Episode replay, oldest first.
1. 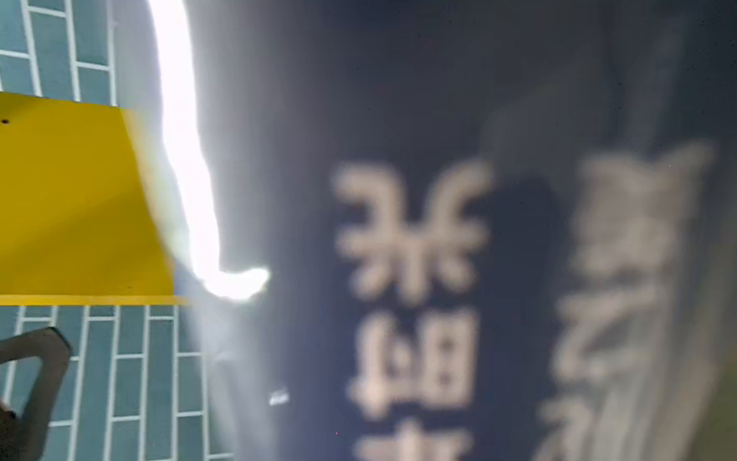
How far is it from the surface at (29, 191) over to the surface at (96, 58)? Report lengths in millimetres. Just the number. 212
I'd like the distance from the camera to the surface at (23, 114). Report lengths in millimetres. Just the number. 537
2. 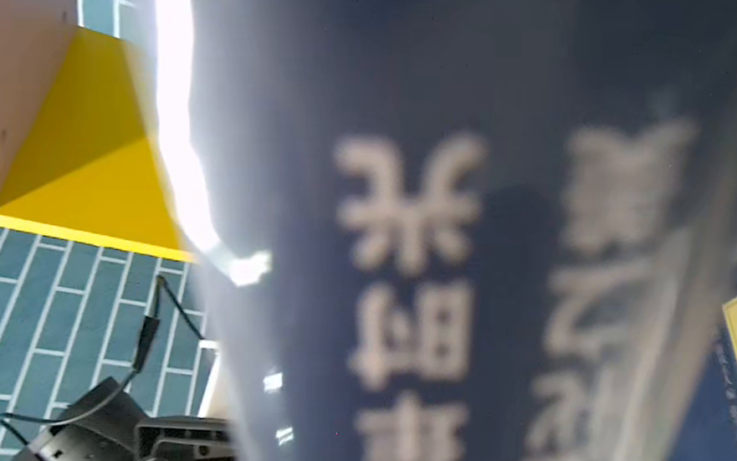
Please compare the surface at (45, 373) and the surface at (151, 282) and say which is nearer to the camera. surface at (45, 373)
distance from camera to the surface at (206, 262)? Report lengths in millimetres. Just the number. 62
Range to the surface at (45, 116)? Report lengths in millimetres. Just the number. 467
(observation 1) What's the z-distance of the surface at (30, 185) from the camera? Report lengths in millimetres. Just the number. 488
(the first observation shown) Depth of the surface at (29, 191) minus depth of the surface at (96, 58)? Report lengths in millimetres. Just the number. -158
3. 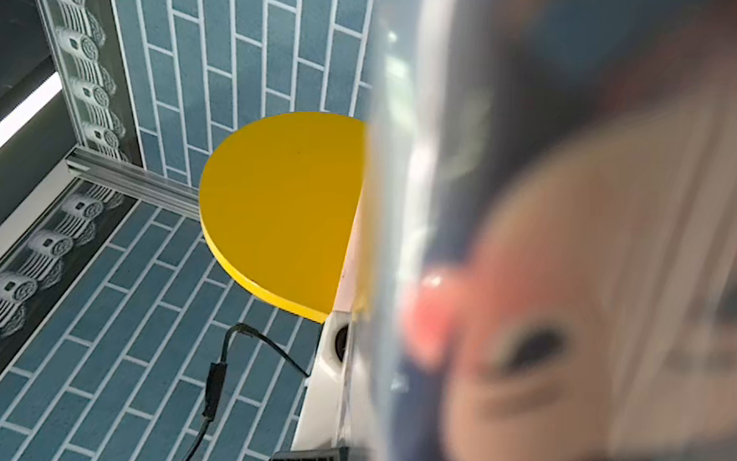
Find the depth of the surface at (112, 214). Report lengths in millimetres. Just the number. 972
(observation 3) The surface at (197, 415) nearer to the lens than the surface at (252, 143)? No
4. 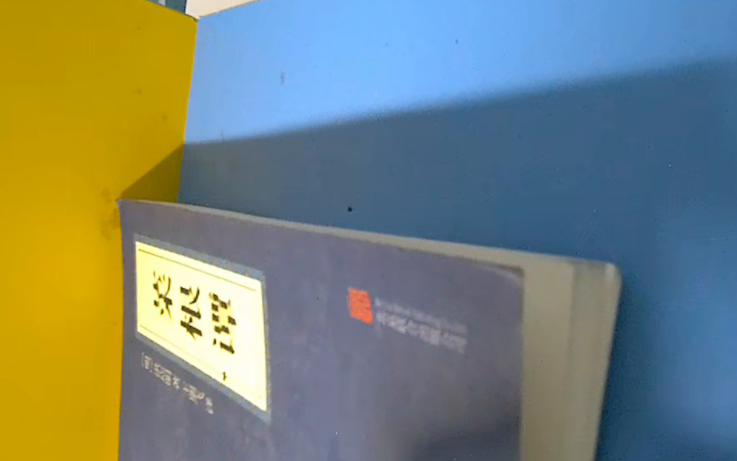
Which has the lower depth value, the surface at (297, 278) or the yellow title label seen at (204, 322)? surface at (297, 278)
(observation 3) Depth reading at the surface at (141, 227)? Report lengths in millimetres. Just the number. 966
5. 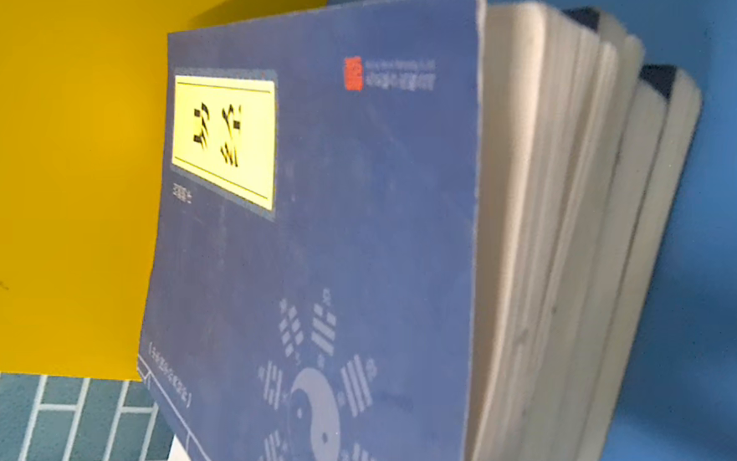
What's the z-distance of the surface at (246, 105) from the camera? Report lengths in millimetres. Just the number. 166
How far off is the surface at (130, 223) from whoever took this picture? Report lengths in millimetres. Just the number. 240
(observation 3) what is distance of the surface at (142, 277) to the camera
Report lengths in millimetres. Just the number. 909
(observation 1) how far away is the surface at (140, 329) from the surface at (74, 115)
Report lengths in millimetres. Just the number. 394
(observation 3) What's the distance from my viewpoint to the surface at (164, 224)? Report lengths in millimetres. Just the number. 976
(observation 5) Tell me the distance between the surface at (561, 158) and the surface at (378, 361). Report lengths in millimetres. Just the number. 49
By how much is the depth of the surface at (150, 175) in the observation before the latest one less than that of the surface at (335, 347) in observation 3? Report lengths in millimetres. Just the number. 62
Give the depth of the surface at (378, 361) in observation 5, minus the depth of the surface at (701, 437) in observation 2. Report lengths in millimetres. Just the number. -169
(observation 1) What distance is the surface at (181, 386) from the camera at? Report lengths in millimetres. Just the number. 835
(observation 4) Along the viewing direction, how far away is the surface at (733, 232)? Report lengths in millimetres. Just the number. 82
